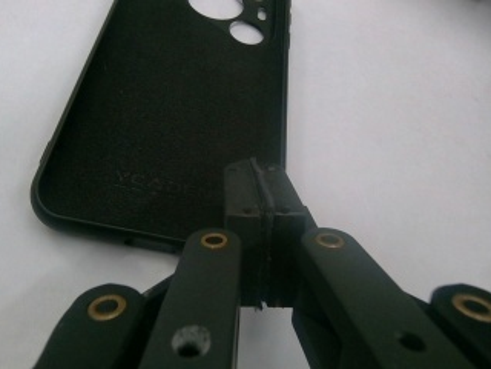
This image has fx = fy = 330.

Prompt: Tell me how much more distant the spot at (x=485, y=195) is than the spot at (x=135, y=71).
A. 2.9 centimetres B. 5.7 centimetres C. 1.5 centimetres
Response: A

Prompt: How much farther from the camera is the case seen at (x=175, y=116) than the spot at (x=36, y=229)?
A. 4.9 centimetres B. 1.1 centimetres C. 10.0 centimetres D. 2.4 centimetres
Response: D

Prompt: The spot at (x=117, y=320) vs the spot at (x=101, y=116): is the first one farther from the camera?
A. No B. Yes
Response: A

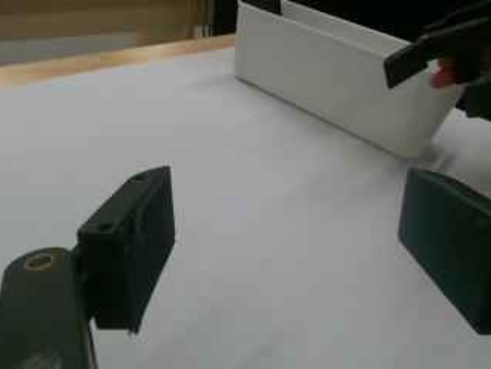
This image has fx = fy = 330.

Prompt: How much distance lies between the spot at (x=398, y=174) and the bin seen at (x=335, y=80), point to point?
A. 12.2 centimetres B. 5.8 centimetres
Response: A

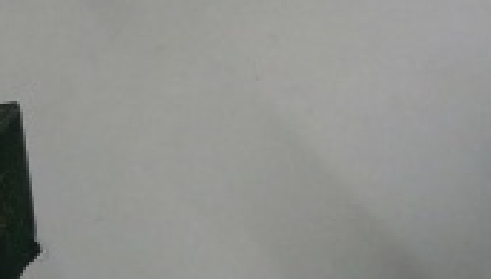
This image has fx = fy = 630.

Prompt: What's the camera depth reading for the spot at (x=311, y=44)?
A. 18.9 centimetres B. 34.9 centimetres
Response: A

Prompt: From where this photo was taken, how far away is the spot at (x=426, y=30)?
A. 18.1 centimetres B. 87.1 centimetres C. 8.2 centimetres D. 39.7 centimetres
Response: A

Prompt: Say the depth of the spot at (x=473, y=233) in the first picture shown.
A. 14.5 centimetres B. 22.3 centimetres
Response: A

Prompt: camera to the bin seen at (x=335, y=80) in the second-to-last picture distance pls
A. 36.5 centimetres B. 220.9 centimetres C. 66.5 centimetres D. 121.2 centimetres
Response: A

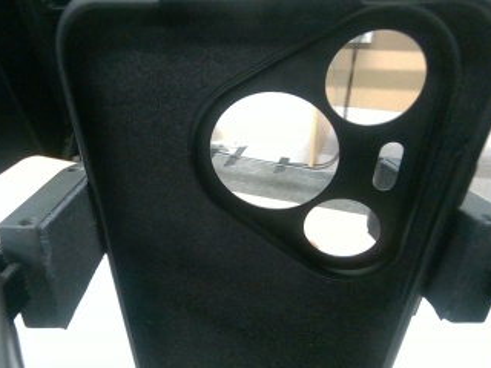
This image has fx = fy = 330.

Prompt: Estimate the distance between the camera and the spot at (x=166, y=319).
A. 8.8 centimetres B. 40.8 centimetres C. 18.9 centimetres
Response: A

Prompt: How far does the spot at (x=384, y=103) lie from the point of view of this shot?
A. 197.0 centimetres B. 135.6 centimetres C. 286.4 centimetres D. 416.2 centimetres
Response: B

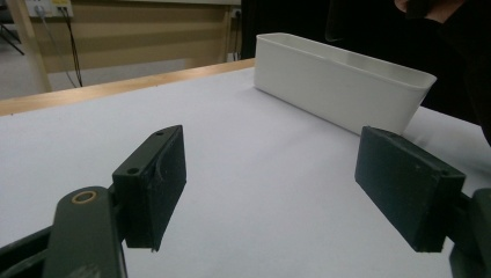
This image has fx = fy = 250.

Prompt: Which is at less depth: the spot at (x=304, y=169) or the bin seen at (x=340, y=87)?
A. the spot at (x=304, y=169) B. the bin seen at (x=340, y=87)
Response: A

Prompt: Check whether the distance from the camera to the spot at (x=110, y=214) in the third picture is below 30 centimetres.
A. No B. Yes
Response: B

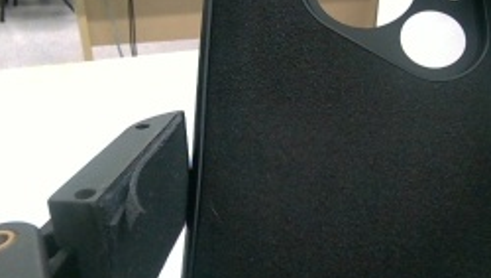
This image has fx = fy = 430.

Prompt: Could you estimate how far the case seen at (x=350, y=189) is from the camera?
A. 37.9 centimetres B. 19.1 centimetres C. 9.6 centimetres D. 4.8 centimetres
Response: C

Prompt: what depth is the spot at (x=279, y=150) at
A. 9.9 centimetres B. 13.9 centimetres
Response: A

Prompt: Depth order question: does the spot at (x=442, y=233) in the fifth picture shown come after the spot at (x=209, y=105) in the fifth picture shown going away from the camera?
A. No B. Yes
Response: A

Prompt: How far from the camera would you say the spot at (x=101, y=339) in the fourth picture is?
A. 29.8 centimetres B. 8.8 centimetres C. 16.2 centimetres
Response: A

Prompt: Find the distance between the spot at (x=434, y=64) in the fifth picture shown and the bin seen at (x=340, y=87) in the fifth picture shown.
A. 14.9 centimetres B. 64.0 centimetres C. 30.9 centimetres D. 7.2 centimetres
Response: B

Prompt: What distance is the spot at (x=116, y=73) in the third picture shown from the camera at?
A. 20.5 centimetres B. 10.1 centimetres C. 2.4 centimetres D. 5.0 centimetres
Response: A

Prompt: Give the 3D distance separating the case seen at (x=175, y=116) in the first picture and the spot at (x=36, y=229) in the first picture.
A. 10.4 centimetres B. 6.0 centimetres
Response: B

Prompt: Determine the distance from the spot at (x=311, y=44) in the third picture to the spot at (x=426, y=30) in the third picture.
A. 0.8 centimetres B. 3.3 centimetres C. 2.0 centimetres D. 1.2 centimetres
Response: B

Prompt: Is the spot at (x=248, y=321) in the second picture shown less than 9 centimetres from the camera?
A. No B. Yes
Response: A

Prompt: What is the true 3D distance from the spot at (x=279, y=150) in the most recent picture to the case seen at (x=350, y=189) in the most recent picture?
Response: 1.9 centimetres

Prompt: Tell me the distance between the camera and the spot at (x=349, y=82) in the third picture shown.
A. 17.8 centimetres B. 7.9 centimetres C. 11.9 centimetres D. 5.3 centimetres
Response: A

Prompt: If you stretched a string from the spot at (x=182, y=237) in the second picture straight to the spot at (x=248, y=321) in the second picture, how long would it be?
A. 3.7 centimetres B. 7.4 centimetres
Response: B

